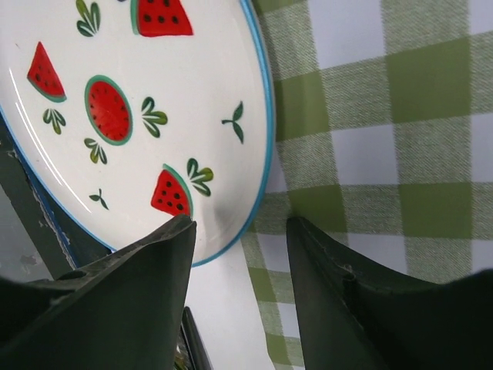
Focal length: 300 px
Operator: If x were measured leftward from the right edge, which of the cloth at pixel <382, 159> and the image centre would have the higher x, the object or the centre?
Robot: the centre
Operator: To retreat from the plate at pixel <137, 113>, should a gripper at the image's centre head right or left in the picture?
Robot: right
